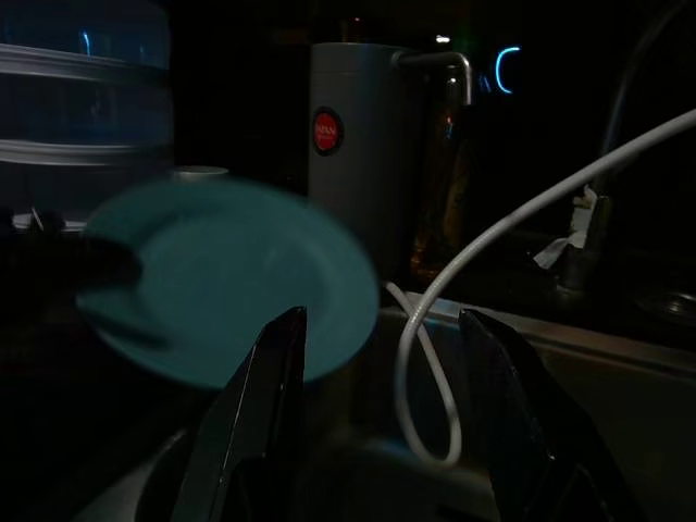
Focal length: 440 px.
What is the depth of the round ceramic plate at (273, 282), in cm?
28.8
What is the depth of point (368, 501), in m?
0.452
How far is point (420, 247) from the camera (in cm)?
49.9
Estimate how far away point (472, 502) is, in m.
0.447
